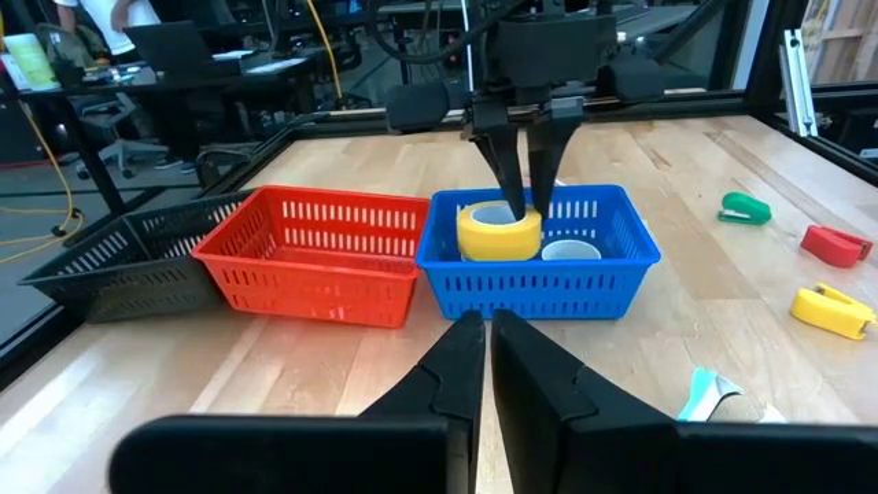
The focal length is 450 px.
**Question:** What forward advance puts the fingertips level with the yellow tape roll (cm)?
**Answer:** 21.5

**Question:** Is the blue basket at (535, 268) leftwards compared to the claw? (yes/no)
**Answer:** no

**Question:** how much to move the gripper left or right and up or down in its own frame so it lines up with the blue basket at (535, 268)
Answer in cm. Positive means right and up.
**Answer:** [4.8, -5.0]

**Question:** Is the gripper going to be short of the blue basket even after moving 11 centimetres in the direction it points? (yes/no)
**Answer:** yes

